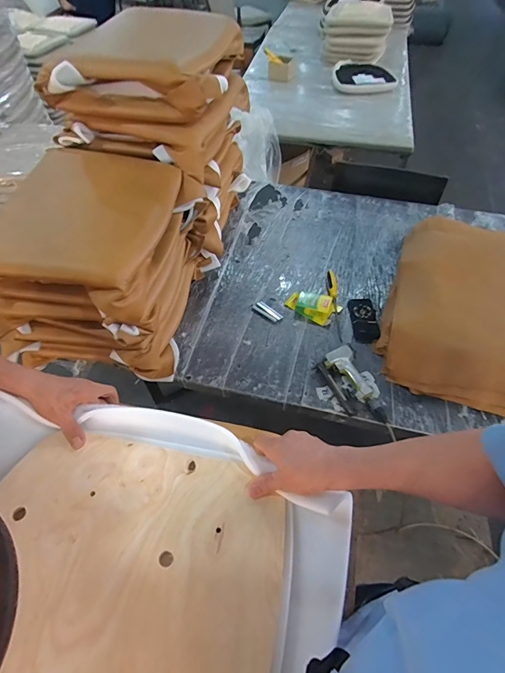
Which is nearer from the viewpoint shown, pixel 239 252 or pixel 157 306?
pixel 157 306

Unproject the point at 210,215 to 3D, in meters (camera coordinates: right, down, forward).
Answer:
(-0.141, -0.409, 1.247)

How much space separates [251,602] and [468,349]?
865mm

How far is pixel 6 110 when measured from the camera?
2175 mm

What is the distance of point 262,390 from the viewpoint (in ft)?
3.567

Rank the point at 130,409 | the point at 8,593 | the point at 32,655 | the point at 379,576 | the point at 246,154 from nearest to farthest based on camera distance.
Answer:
the point at 8,593 < the point at 32,655 < the point at 130,409 < the point at 379,576 < the point at 246,154

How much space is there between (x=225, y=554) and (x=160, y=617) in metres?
0.102

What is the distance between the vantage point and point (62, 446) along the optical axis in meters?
0.581

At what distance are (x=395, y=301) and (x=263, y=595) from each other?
35.78 inches

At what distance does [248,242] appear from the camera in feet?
4.784

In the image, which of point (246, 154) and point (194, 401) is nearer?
point (194, 401)

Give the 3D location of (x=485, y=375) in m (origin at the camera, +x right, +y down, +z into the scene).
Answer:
(0.633, 0.105, 1.009)

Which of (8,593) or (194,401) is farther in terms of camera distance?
(194,401)

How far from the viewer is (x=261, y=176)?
2090mm

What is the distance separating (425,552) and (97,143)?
166.9 cm

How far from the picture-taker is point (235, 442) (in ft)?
1.909

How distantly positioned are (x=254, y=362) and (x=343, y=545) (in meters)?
0.677

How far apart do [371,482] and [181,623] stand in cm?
28.9

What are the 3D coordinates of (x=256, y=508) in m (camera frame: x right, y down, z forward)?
(0.006, 0.248, 0.534)

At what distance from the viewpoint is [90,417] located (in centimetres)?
60.2

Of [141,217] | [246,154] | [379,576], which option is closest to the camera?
[141,217]

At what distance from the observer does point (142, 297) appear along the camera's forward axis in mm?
910

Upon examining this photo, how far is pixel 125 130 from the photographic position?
3.472 feet
